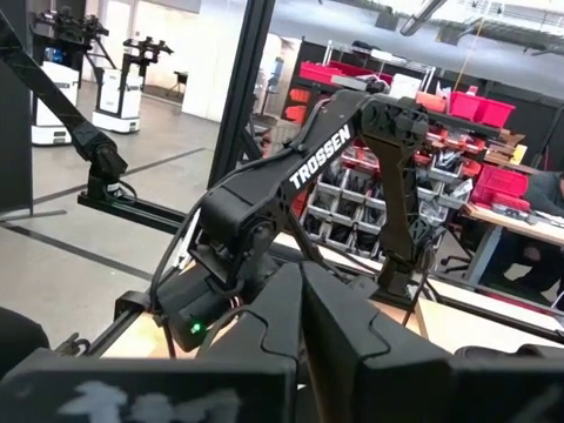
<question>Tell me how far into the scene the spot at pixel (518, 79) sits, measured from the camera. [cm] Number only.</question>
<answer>426.0</answer>
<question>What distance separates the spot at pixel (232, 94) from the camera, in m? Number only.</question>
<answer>0.617</answer>
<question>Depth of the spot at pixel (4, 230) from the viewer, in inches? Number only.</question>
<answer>77.6</answer>
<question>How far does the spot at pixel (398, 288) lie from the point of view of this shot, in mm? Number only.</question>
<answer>693</answer>
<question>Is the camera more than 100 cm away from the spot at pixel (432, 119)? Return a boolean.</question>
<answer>true</answer>
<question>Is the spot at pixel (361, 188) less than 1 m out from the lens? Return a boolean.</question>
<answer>false</answer>
